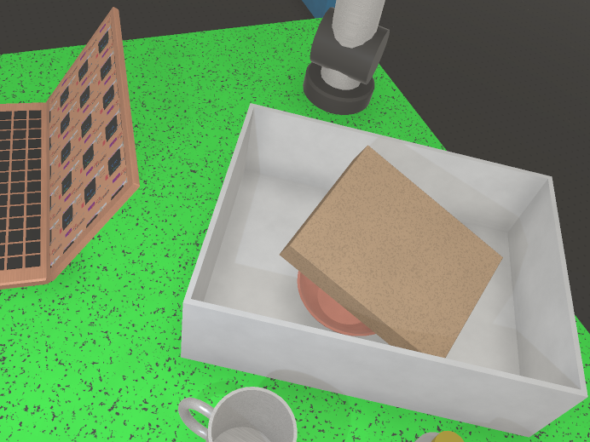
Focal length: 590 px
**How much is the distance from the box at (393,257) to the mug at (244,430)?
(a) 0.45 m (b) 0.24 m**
b

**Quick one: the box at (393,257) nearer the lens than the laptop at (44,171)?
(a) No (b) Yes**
b

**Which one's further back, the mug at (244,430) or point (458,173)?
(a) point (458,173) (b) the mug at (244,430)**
a

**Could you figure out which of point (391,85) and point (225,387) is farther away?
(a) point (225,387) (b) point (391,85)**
b

